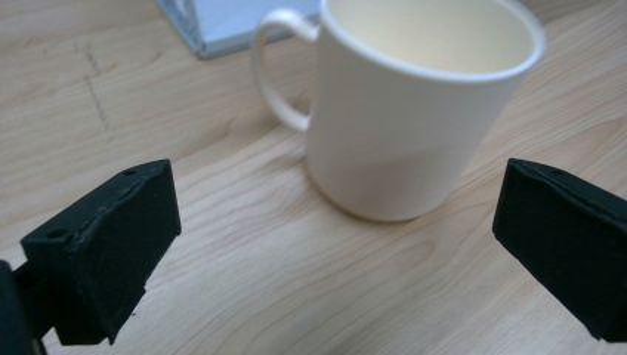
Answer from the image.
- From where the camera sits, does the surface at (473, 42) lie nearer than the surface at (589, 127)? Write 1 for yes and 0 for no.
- 1
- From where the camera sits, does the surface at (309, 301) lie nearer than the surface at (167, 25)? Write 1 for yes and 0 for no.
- 1
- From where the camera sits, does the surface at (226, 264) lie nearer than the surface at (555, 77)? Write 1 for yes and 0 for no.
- 1
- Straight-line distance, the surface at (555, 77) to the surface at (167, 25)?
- 33.3 centimetres
